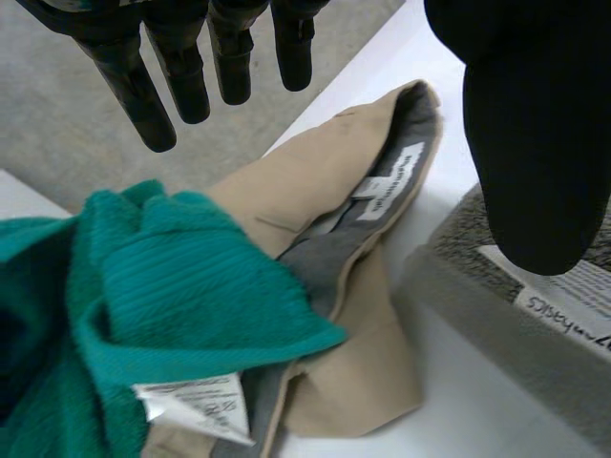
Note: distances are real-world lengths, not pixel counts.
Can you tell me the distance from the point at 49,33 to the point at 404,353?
59.3 cm

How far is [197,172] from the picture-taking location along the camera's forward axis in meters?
0.596

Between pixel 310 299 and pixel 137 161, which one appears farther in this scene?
pixel 137 161

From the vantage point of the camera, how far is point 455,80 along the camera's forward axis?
27.6 centimetres

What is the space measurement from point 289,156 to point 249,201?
5.2 centimetres

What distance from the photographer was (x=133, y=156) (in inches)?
22.32

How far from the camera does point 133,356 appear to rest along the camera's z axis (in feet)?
0.484

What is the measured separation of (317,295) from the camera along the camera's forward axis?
18.4 cm

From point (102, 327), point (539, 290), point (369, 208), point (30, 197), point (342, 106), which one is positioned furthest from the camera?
point (30, 197)

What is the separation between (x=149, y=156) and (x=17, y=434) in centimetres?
42.2

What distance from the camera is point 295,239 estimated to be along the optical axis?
0.739ft

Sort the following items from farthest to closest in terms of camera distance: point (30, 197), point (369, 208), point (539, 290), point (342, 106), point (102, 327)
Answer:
point (30, 197)
point (342, 106)
point (369, 208)
point (102, 327)
point (539, 290)

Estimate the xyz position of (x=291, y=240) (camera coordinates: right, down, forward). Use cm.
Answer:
(-0.9, 0.5, 22.3)

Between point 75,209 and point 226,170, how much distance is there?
0.789ft

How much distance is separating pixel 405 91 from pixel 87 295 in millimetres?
231

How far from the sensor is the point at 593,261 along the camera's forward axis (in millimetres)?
124

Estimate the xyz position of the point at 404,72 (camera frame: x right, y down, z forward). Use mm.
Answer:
(96, -157, 366)

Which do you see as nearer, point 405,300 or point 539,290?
point 539,290

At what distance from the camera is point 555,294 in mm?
128

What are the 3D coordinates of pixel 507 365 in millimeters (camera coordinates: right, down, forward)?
(68, 45, 126)

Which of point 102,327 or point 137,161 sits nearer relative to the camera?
point 102,327

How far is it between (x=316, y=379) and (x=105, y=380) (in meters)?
0.087

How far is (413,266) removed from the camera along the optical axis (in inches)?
7.09
